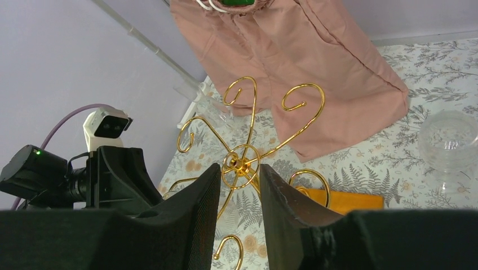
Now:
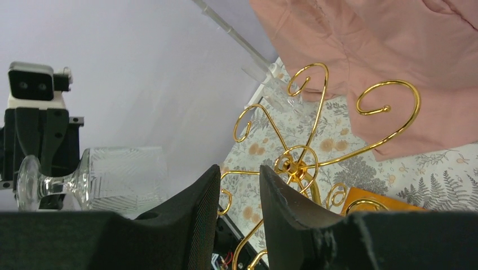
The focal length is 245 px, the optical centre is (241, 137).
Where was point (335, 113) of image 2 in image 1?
[262, 125]
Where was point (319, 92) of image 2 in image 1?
[247, 107]
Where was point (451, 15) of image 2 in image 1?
[337, 45]
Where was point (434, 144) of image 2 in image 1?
[340, 144]
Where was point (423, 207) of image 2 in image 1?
[340, 195]
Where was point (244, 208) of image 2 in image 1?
hidden
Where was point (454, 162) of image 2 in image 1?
[355, 156]
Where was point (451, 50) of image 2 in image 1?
[341, 70]
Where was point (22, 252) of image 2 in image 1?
on the gripper
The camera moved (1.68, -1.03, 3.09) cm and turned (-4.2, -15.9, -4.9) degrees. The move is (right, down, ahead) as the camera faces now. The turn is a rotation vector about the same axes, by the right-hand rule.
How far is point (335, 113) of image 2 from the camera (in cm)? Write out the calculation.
Match in image 1: (262, 125)
Lens distortion: small
Corrected for the turn = (262, 125) rotated by (4.2, 15.9, 4.9) degrees = (336, 110)
Shift in y = 110 - 113 = -3 px, too small to triangulate
Depth ≈ 65.8 cm
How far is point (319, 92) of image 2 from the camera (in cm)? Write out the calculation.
Match in image 1: (247, 107)
Lens distortion: small
Corrected for the turn = (247, 107) rotated by (4.2, 15.9, 4.9) degrees = (321, 90)
Shift in x = 321 - 319 = 2 px, too small to triangulate
Depth ≈ 68.2 cm
